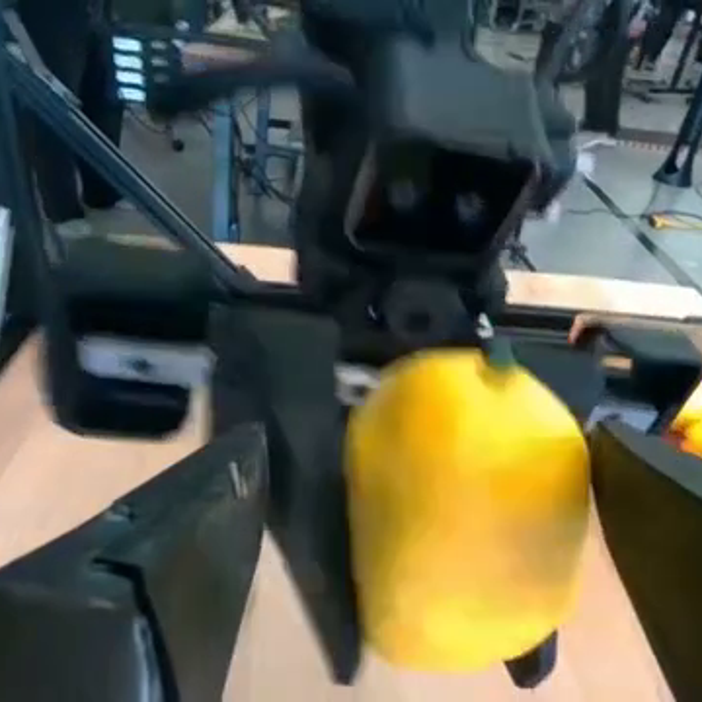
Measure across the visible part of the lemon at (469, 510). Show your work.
Real size ≈ 4.1 cm
Edge pixels: (348, 510), (587, 510)
Size in the image = 587 − 348 = 239 px
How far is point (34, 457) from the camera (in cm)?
44.5
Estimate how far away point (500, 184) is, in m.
0.16
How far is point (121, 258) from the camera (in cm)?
16.6
